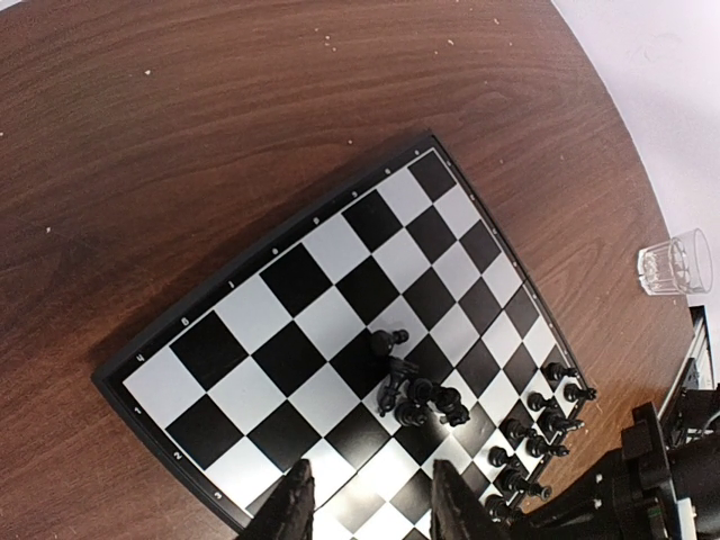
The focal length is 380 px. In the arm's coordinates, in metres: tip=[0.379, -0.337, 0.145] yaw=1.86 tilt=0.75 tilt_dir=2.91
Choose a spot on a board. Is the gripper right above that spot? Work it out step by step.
Board: pixel (255, 377)
Spot straight below the gripper: (285, 415)
Offset right in the picture ≈ -0.018 m
Offset up in the picture ≈ 0.021 m
Picture right, in the arm's axes = (cos(yaw), sin(yaw)) = (cos(1.86), sin(1.86)) = (-0.285, 0.958)
Picture up, in the arm's axes = (-sin(yaw), cos(yaw)) = (-0.958, -0.285)
Move = offset right × picture right + offset up × picture up = -0.018 × (-0.285, 0.958) + 0.021 × (-0.958, -0.285) = (-0.015, -0.023) m
Target = tip + move = (0.379, -0.337) + (-0.015, -0.023) = (0.364, -0.360) m
Length of the move = √((-0.015)² + (-0.023)²) = 0.027 m
Lined up (within 0.02 m)? 0.027 ≥ 0.02, so no
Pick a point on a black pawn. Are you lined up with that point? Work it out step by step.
Black pawn: pixel (574, 393)
Spot straight below the gripper: (285, 415)
Offset right in the picture ≈ 0.248 m
Offset up in the picture ≈ -0.004 m
Picture right, in the arm's axes = (cos(yaw), sin(yaw)) = (cos(1.86), sin(1.86)) = (-0.285, 0.958)
Picture up, in the arm's axes = (-sin(yaw), cos(yaw)) = (-0.958, -0.285)
Move = offset right × picture right + offset up × picture up = 0.248 × (-0.285, 0.958) + (-0.004) × (-0.958, -0.285) = (-0.067, 0.239) m
Target = tip + move = (0.379, -0.337) + (-0.067, 0.239) = (0.312, -0.098) m
Length of the move = √((-0.067)² + 0.239²) = 0.248 m
Lined up (within 0.02 m)? 0.248 ≥ 0.02, so no
